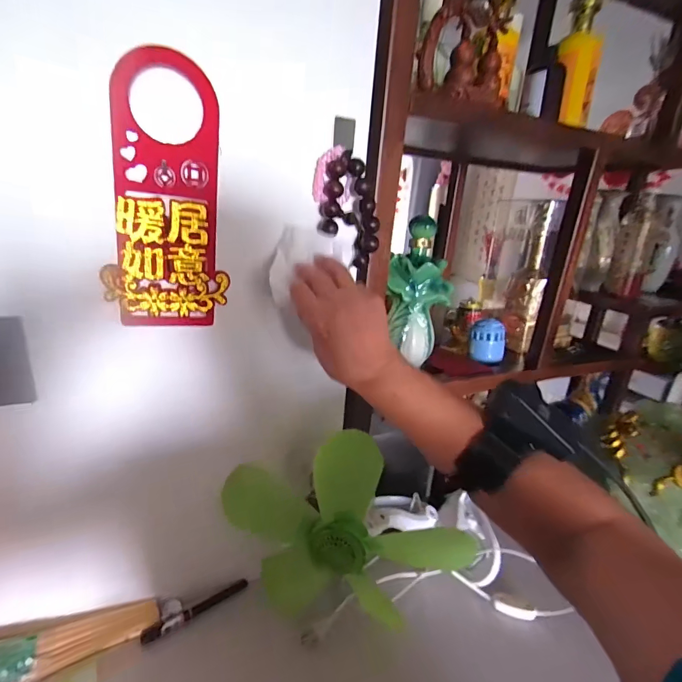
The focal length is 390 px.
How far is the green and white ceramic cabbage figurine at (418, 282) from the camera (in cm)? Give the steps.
Endpoints: (426, 215), (413, 366)
Real span ≈ 24.7 cm
Apparent span = √((426 − 413)² + (366 − 215)²) = 152 px
Distance = focal length × real span ÷ apparent span = 390 × 24.7 ÷ 152 = 63.4 cm
